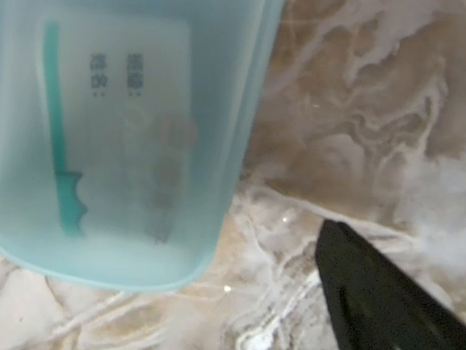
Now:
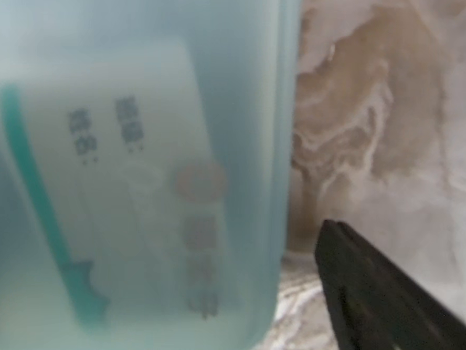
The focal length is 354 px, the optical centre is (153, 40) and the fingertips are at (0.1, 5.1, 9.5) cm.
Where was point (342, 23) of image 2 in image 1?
[407, 24]
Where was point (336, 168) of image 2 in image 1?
[394, 147]
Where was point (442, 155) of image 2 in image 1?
out of view
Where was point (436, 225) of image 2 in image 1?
out of view
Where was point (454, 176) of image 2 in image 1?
out of view
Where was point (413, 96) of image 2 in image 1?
[465, 90]
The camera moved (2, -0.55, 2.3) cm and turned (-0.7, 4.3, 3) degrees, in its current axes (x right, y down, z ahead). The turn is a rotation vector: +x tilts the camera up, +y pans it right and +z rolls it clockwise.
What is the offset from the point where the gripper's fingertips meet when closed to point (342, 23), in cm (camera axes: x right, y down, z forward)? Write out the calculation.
In image 1: (407, 24)
Lens distortion: small
With the camera's turn undone = (407, 24) rotated by (0.7, -4.3, -3) degrees = (368, 9)
Parallax in x = 368 − 342 = 26 px
Pixels from centre = 368 − 153 = 215 px
Depth = (focal length × move right − pixels from centre × move ahead) / parallax = (354 × 2 − 215 × 2.3) / 26 = (708 − 494.5) / 26 = 213.5 / 26 = 8.2 cm
Right of the camera = (x − centre x) × depth / focal length = (342 − 153) × 8.2 / 354 = 4.4 cm
Down from the camera = (y − centre y) × depth / focal length = (23 − 40) × 8.2 / 354 = -0.4 cm
From the fingertips = (right, down, depth) − fingertips = (4.4, -0.4, 8.2) − (0.1, 5.1, 9.5) = (4.3, -5.5, -1.3) cm
Would closing now pinch that exact spot? no
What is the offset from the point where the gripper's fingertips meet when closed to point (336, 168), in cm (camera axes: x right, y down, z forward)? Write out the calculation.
In image 1: (394, 147)
Lens distortion: small
With the camera's turn undone = (394, 147) rotated by (0.7, -4.3, -3) degrees = (361, 126)
Parallax in y = 126 − 168 = -42 px
Pixels from centre = 126 − 40 = 86 px
Depth = (focal length × move down − pixels from centre × move ahead) / parallax = (354 × (-0.55) − 86 × 2.3) / (-42) = (-194.7 − 197.8) / (-42) = -392.5 / (-42) = 9.3 cm
Right of the camera ≈ 4.8 cm
Down from the camera ≈ 3.2 cm
From the fingertips = (right, down, depth) − fingertips = (4.8, 3.2, 9.3) − (0.1, 5.1, 9.5) = (4.7, -1.9, -0.2) cm
Would closing now pinch that exact spot? no
